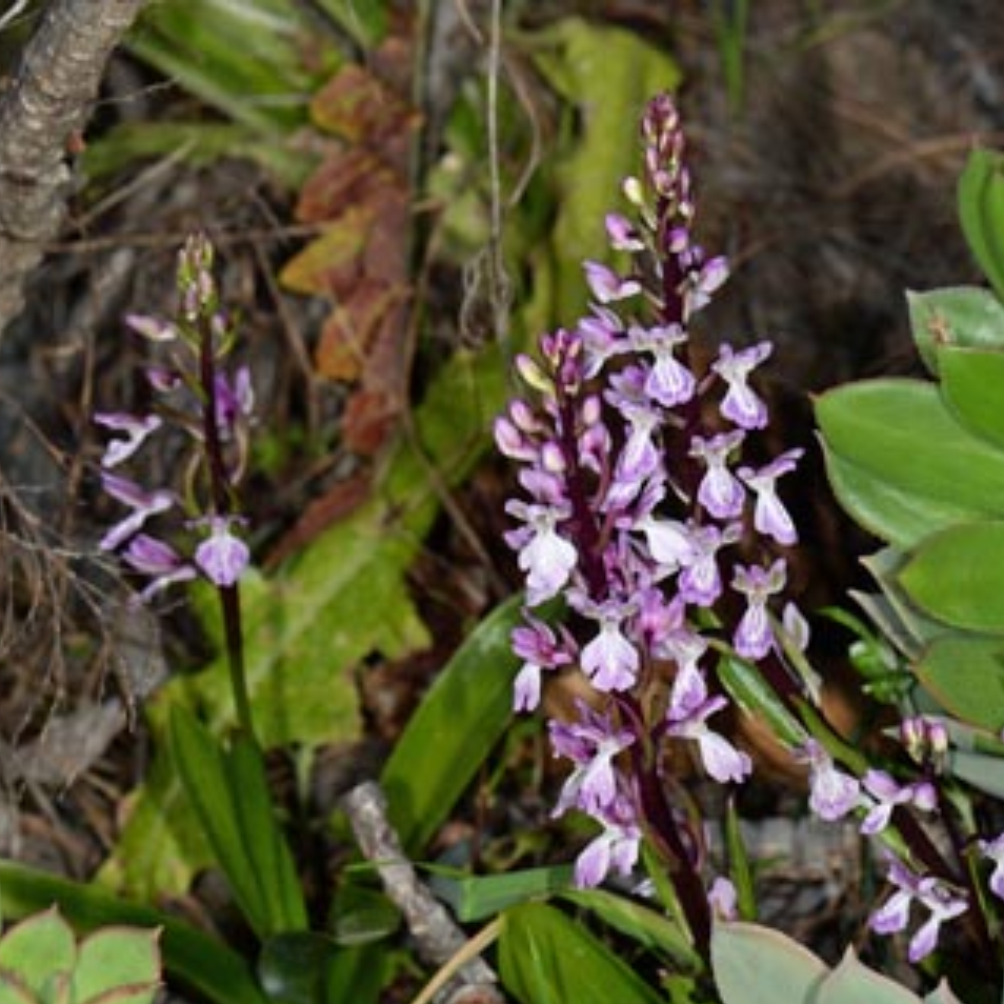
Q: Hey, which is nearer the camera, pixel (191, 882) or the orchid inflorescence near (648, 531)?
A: the orchid inflorescence near (648, 531)
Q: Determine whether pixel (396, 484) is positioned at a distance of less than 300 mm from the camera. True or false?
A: false
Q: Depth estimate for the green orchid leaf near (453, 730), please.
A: 634 mm
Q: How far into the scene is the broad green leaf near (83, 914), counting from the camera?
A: 610 mm
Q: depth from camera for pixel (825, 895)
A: 627 mm
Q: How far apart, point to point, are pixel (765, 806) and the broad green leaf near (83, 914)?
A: 114 mm
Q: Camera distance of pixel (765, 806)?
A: 647 mm
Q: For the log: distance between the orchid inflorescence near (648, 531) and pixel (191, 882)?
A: 153 mm
